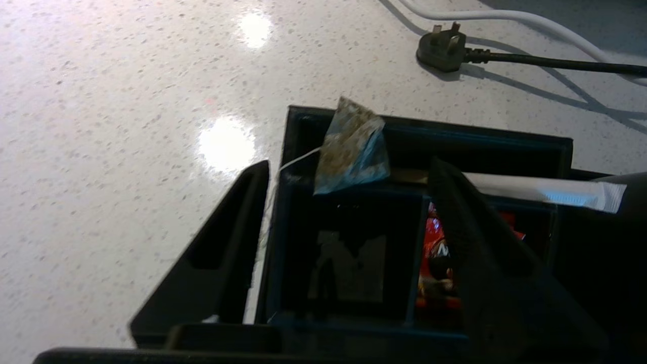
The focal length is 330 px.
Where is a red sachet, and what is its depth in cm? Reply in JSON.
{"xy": [437, 252], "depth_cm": 21.2}
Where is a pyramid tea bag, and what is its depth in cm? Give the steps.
Position in the image: (352, 146)
Opposite edges: (320, 146), (385, 140)
Size in the image = sqrt((385 - 320)**2 + (146 - 140)**2) = 65 px
Actual size ~ 3.3 cm
Distance from the camera = focal length * actual size / size in the image = 330 * 3.3 / 65 = 16.8 cm
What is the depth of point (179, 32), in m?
0.274
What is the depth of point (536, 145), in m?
0.181
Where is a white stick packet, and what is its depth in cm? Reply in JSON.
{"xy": [546, 191], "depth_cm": 18.3}
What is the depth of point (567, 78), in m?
0.297
